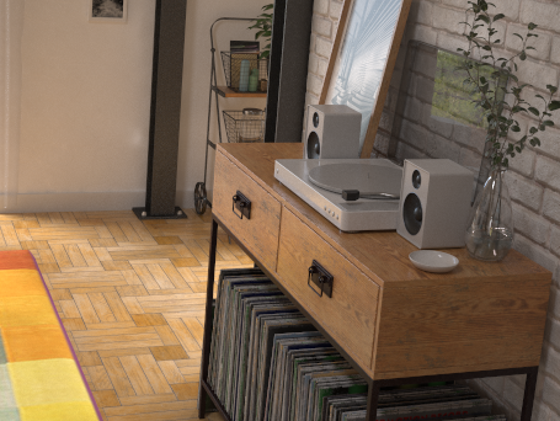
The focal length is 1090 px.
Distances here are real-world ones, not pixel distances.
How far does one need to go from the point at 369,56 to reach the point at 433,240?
2.90ft

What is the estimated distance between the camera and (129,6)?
5.68m

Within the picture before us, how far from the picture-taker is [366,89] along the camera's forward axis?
3.27 meters

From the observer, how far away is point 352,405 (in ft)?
8.77

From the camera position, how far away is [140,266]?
202 inches

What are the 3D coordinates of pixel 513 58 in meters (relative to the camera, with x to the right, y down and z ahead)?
(0.58, -0.38, 2.68)

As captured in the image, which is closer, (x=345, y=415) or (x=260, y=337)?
(x=345, y=415)

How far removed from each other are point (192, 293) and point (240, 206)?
5.71 feet

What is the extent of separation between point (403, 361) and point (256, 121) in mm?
3341

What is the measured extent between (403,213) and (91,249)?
2.92 meters

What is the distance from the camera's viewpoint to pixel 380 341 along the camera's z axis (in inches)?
94.4

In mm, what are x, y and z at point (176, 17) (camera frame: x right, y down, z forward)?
(-535, -998, 5606)

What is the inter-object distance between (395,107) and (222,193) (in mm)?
632

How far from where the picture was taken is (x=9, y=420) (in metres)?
3.59

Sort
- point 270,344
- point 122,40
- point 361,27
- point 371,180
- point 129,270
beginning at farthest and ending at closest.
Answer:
1. point 122,40
2. point 129,270
3. point 361,27
4. point 270,344
5. point 371,180

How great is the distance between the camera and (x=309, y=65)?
394 centimetres

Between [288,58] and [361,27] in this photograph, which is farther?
[288,58]

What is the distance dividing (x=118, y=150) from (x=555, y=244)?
3699mm

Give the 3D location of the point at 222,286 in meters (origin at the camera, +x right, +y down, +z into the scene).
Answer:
(-0.19, 0.24, 3.51)

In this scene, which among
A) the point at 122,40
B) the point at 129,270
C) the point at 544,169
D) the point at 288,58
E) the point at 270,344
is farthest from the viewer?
the point at 122,40

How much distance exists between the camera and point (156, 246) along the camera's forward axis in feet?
17.8

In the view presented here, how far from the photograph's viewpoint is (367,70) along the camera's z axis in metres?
3.28

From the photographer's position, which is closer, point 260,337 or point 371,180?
point 371,180
